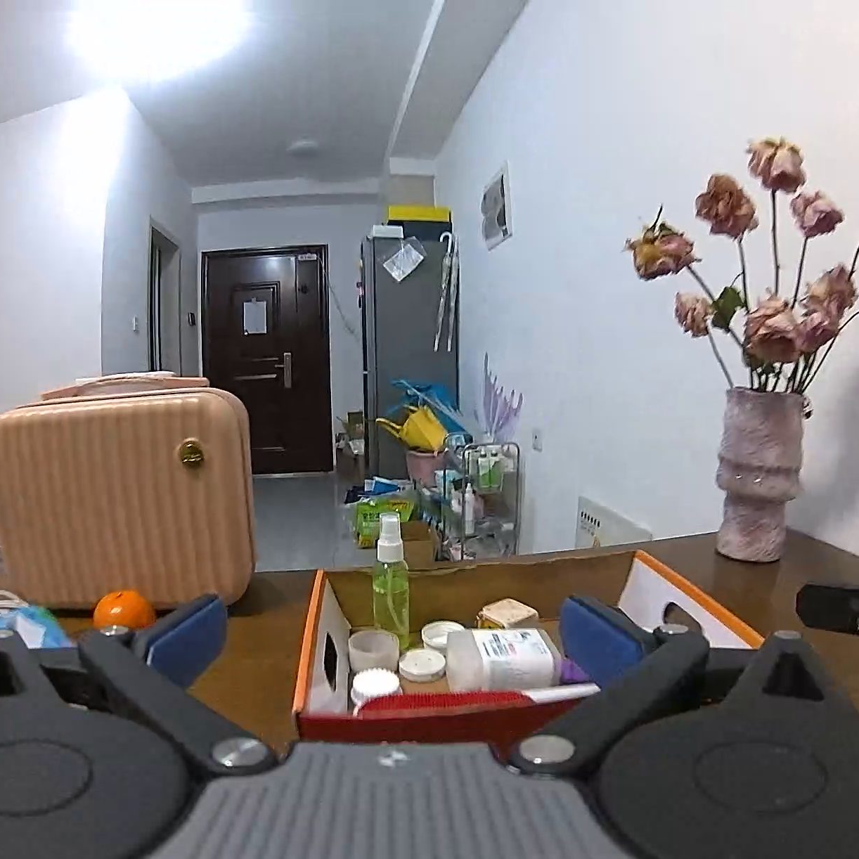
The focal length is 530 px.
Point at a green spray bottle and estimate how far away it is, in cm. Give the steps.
Location: (391, 588)
Endpoints: (391, 512), (391, 633)
Size in the image = 633 - 512 = 121 px
Physical size ≈ 11.0 cm
Depth = focal length * physical size / size in the image = 530 * 11.0 / 121 = 48.2 cm
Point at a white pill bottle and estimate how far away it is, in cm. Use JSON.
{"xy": [500, 658], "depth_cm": 36.7}
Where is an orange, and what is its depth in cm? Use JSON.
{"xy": [121, 609], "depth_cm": 43.5}
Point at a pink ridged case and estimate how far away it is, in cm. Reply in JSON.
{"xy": [117, 493], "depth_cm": 47.9}
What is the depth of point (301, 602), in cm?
57.0
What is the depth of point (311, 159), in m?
3.671
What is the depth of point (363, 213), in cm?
444.1
